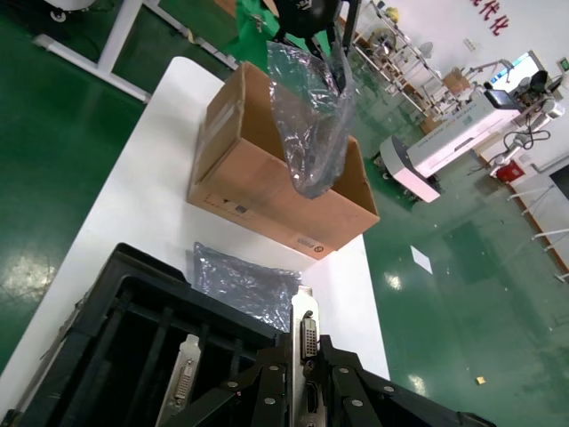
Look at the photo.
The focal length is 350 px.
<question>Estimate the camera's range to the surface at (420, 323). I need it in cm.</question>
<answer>237 cm from the camera.</answer>
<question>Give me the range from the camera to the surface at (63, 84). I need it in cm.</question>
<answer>Close to 146 cm.</answer>
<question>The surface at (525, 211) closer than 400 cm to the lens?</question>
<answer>no</answer>
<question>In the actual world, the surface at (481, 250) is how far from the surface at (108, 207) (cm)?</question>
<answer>They're about 476 cm apart.</answer>
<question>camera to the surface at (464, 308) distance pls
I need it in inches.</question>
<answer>Depth: 119 in.</answer>
